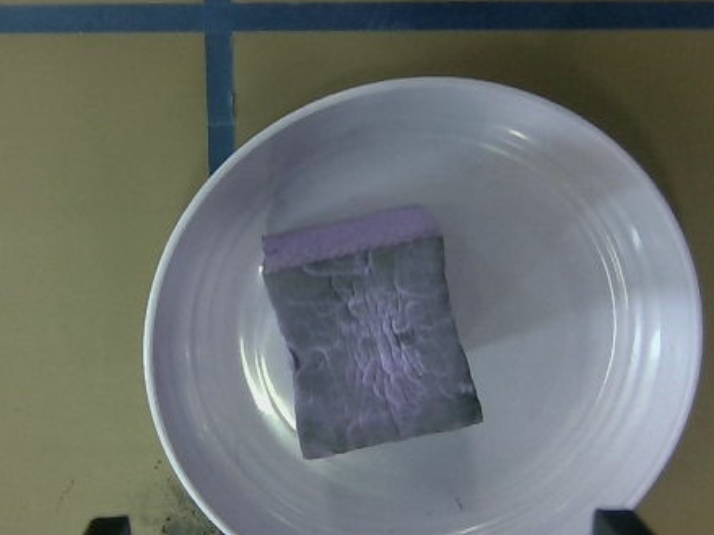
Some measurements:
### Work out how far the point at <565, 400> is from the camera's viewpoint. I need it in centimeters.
About 30.2 centimeters

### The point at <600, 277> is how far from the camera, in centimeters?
About 28.8 centimeters

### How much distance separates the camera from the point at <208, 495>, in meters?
About 0.281 meters

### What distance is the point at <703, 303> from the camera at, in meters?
About 0.301 meters

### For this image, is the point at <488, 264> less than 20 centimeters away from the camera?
No

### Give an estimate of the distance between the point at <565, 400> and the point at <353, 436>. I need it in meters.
About 0.104 meters

